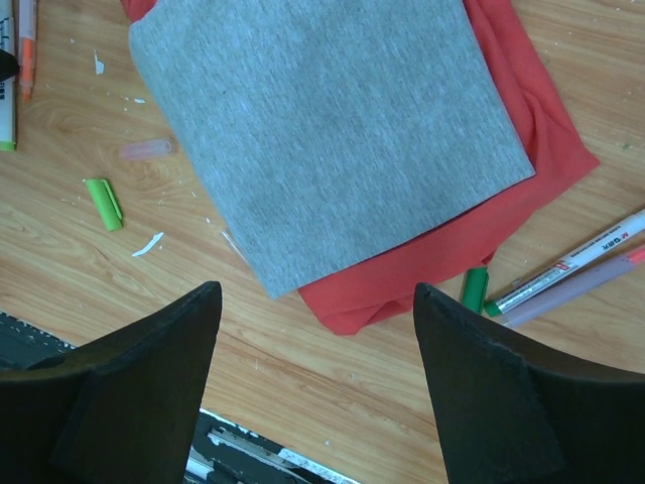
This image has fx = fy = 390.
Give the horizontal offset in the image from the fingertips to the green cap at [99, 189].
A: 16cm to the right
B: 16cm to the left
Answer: B
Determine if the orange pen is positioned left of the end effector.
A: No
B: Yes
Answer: B
